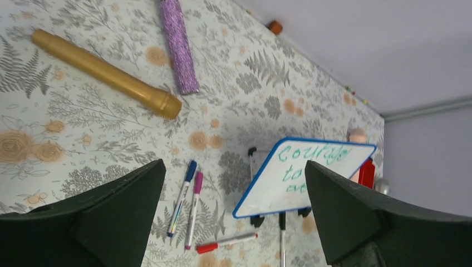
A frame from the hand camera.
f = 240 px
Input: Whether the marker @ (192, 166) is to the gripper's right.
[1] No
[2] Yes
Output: [1] No
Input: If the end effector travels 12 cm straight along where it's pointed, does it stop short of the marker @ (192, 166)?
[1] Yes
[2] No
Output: [1] Yes
